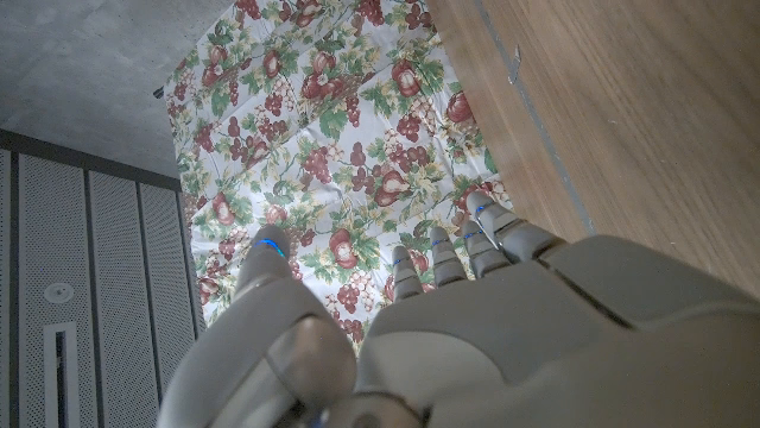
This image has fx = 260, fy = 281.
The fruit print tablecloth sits 27 inches from the camera.
